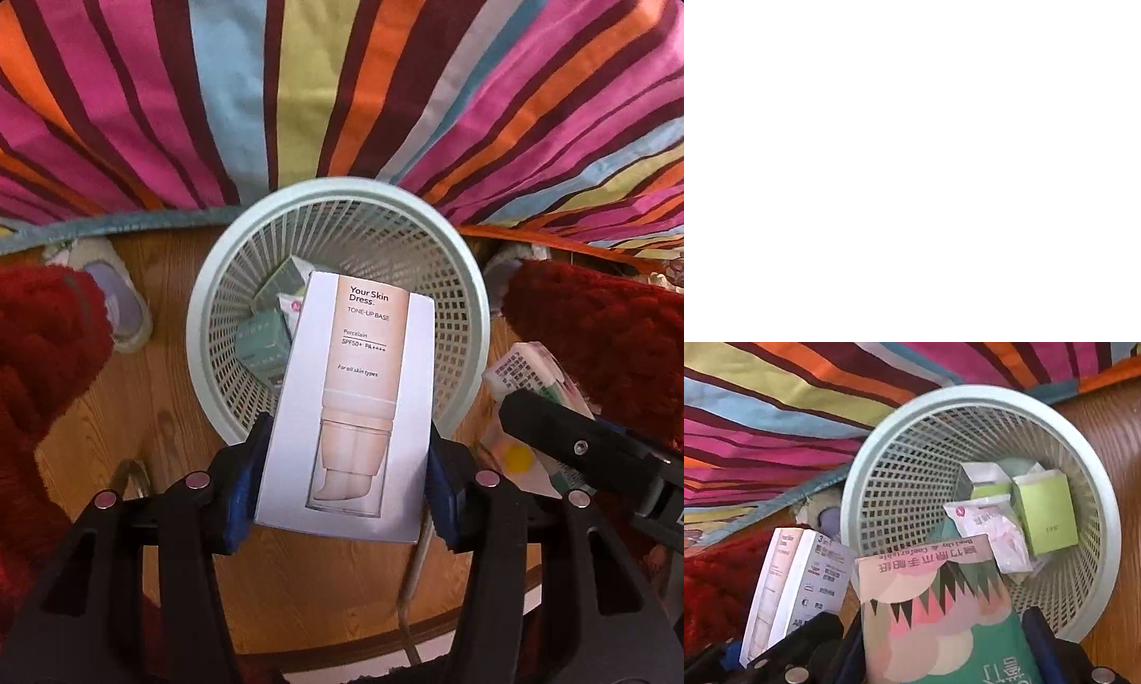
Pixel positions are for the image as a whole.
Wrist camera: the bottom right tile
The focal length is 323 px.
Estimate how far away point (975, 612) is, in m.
0.103
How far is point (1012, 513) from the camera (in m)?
0.363
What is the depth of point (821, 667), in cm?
8.2
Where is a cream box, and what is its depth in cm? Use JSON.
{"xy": [798, 586], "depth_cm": 13.5}
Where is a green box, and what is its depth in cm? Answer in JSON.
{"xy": [1045, 513], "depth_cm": 34.0}
